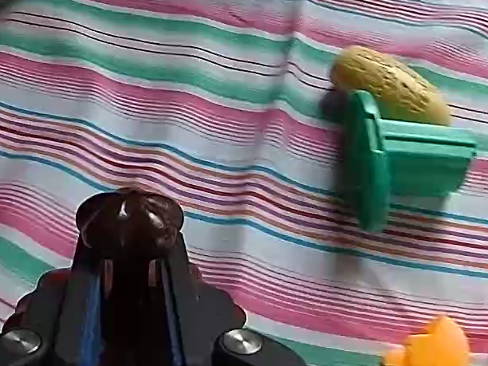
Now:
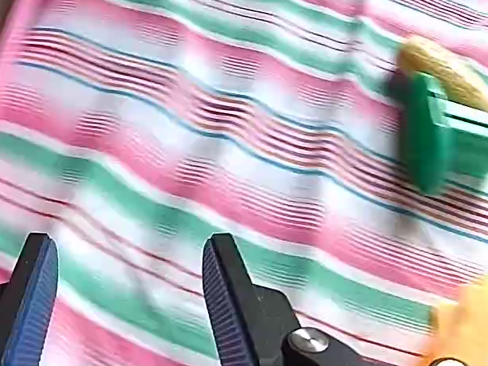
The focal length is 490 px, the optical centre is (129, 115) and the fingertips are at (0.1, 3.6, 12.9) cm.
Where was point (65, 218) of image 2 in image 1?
out of view
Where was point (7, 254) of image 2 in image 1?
out of view
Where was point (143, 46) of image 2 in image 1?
[55, 103]
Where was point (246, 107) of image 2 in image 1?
[162, 156]
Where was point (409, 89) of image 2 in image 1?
[347, 110]
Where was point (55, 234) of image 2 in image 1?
out of view
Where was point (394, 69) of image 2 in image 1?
[331, 87]
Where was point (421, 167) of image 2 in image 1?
[363, 199]
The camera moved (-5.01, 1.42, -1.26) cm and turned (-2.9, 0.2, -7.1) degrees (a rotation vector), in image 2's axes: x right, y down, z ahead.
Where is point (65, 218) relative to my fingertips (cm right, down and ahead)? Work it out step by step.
Match in image 1: out of view, so can't triangulate
Depth ~ 21.0 cm
Right of the camera = (x - centre x) * depth / focal length = (65 - 129) * 21.0 / 490 = -2.7 cm
Down from the camera = (y - centre y) * depth / focal length = (218 - 115) * 21.0 / 490 = 4.4 cm
From the fingertips = (right, down, depth) - fingertips = (-2.7, 4.4, 21.0) - (0.1, 3.6, 12.9) = (-2.8, 0.8, 8.1) cm
Between the fingers? no
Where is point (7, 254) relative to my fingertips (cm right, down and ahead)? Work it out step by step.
Match in image 1: out of view, so can't triangulate
Depth ~ 20.2 cm
Right of the camera ~ -5.3 cm
Down from the camera ~ 6.0 cm
From the fingertips = (right, down, depth) - fingertips = (-5.3, 6.0, 20.2) - (0.1, 3.6, 12.9) = (-5.4, 2.4, 7.3) cm
Between the fingers? no
